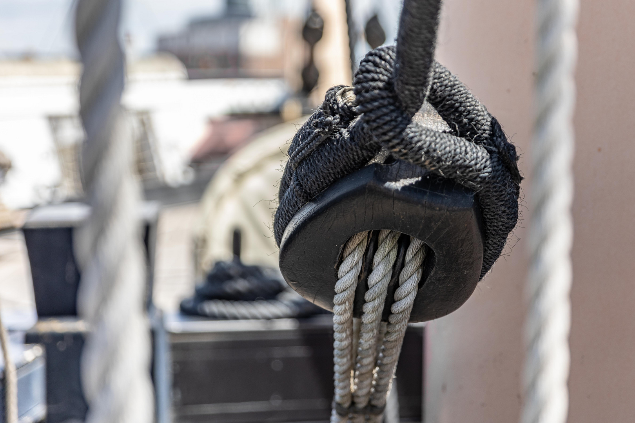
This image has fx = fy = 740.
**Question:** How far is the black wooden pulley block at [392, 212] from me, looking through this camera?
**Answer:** ~54.3 cm

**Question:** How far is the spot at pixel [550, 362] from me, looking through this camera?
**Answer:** ~50.0 cm

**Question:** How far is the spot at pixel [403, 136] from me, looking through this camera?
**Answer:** ~51.1 cm

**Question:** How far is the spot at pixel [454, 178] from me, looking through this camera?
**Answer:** ~53.9 cm

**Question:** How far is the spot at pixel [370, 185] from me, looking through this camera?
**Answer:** ~53.7 cm

